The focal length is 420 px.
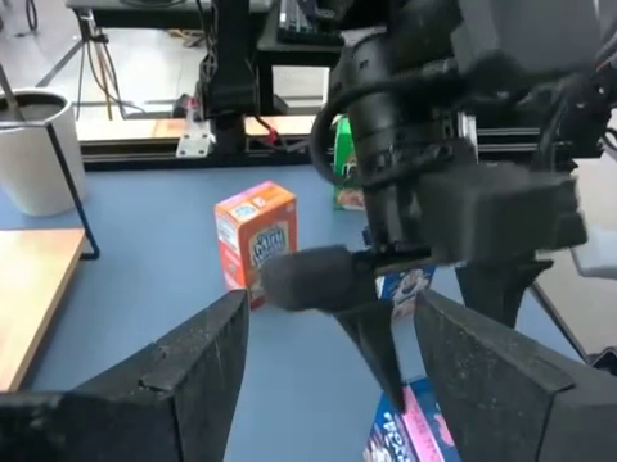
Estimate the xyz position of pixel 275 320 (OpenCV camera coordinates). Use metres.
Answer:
(-0.035, 0.096, 0.446)

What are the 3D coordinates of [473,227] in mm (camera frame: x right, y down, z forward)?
(68, -1, 174)

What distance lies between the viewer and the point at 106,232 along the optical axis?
538 millimetres

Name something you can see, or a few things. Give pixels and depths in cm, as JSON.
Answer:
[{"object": "white pot", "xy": [19, 146], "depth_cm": 47.4}]

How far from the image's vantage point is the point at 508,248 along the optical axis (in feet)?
0.575

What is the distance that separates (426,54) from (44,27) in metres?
4.522

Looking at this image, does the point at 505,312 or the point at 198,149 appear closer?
the point at 505,312

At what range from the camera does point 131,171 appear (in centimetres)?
64.7

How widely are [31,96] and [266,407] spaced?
0.501m

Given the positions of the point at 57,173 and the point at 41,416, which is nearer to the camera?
the point at 41,416

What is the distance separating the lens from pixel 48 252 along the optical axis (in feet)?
1.474

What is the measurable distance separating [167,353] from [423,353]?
0.061 metres

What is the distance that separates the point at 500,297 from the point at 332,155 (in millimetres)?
472

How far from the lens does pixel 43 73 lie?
291.7 centimetres

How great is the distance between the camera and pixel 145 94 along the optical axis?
2664 millimetres

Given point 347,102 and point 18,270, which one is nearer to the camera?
point 347,102

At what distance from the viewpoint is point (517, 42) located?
0.154 m

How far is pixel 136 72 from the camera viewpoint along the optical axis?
2921mm
